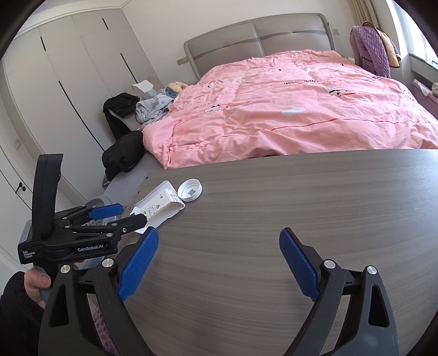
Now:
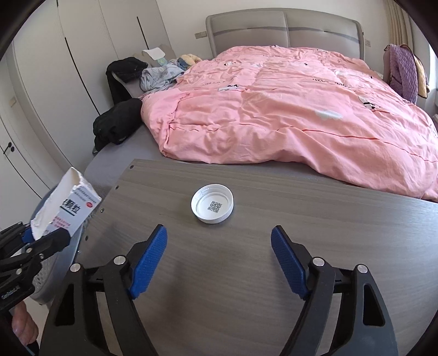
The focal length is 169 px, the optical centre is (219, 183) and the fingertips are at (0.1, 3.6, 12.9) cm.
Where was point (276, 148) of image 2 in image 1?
[251, 148]
